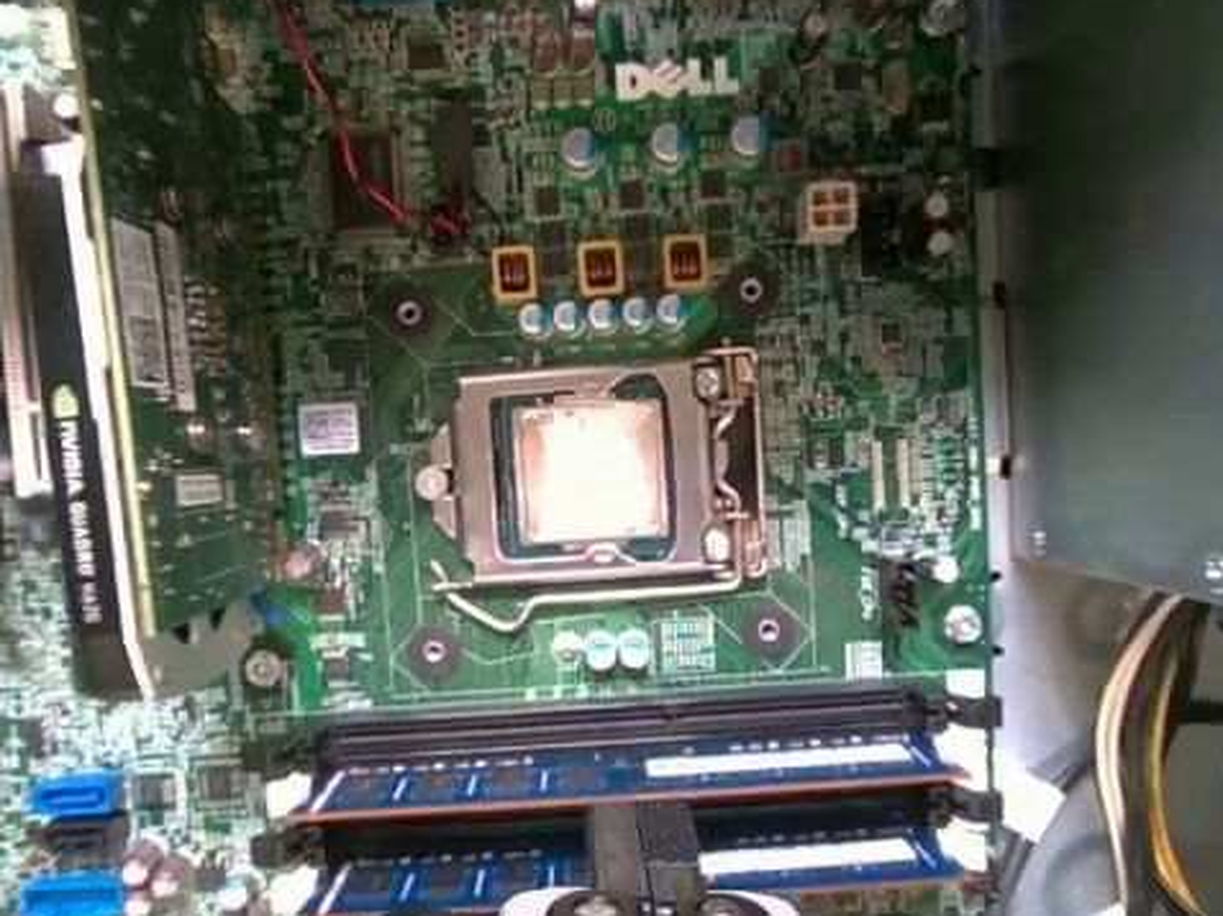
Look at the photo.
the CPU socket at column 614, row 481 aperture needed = 5.1cm
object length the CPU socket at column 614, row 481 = 7.3cm
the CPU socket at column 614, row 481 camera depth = 22.1cm
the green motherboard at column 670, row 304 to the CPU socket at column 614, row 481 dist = 4.0cm
